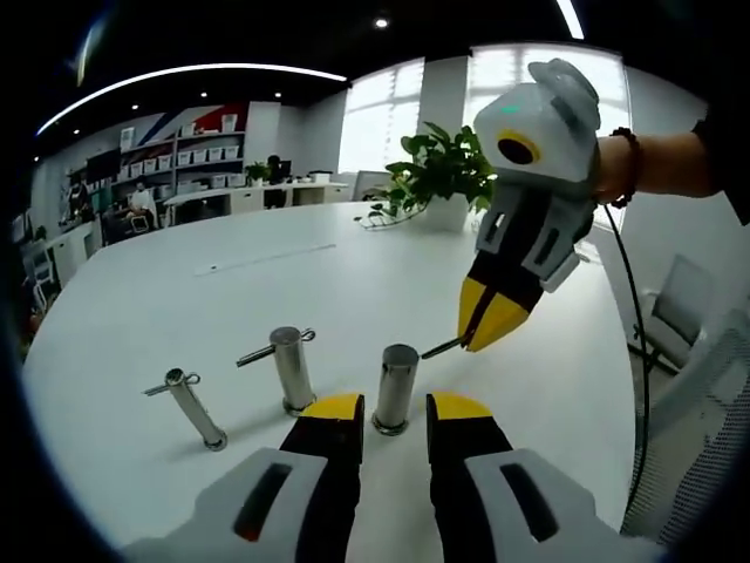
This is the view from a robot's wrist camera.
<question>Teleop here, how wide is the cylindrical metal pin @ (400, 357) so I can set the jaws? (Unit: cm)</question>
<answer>Just about 1.8 centimeters.</answer>
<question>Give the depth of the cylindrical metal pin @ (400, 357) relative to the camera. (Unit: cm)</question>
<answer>It's roughly 12.8 centimeters from the lens.</answer>
